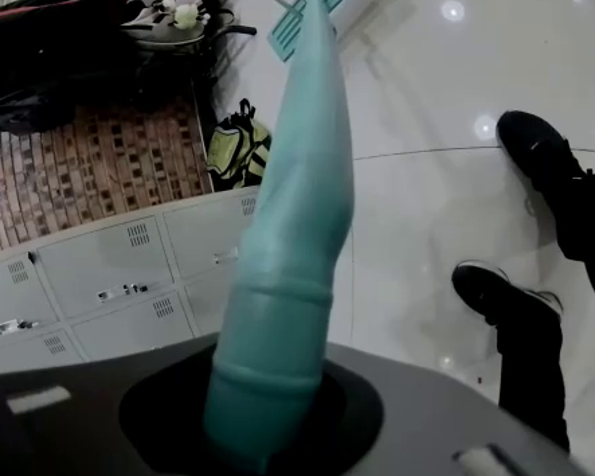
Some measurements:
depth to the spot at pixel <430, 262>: 47.8cm
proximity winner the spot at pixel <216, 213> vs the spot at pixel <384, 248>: The spot at pixel <384, 248>
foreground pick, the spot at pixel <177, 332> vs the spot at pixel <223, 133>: The spot at pixel <177, 332>
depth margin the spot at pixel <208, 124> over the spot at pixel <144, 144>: 19.5cm
